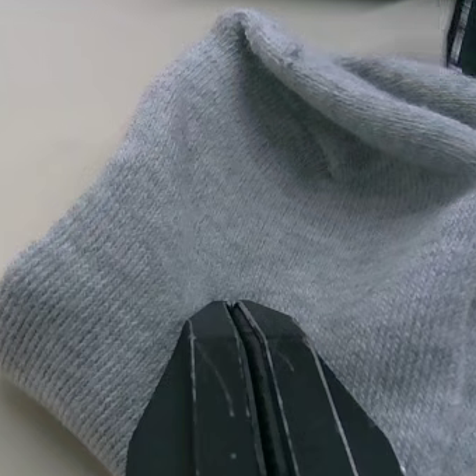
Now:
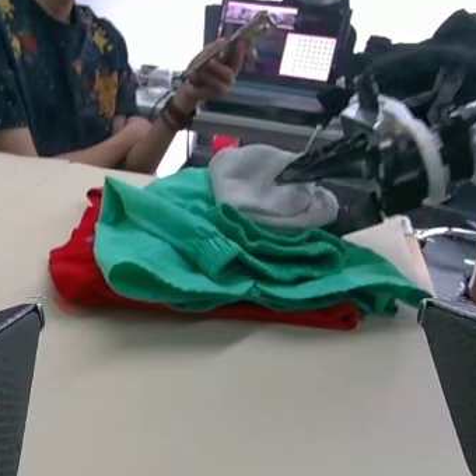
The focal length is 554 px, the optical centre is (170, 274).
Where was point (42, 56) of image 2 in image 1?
out of view
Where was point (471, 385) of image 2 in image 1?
on the gripper
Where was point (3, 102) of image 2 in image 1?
out of view
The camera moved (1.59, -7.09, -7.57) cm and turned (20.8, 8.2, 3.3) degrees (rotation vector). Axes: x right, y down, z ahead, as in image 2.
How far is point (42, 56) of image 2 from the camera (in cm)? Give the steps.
Match in image 1: out of view, so can't triangulate
Estimated depth ≈ 92.2 cm
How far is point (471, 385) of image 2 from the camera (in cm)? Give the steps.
Match in image 1: it moves with the camera, so can't triangulate
Estimated depth ≈ 8.4 cm
